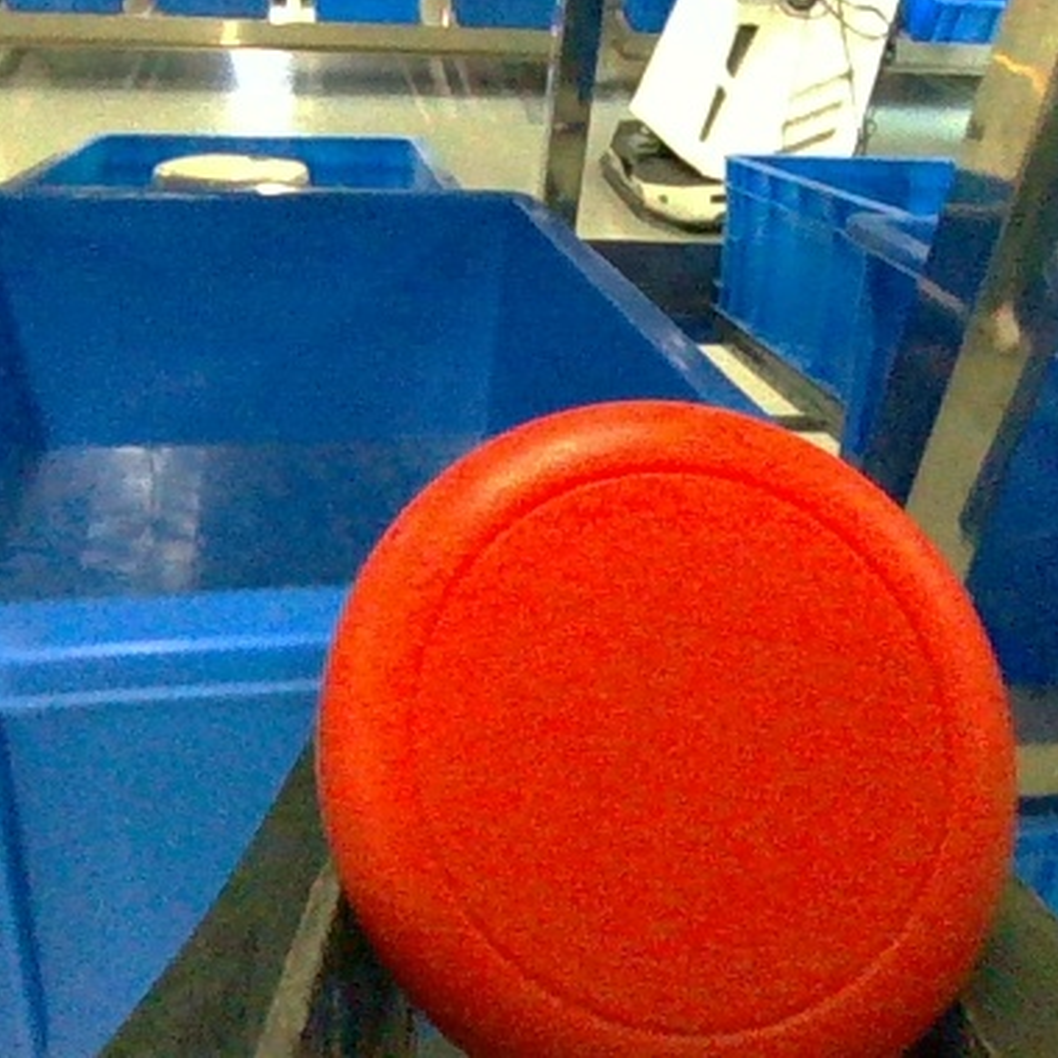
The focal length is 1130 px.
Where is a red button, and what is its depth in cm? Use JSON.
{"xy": [666, 733], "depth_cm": 6.2}
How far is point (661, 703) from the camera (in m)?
0.062
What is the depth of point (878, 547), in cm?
6.4
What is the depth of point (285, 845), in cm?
6.8
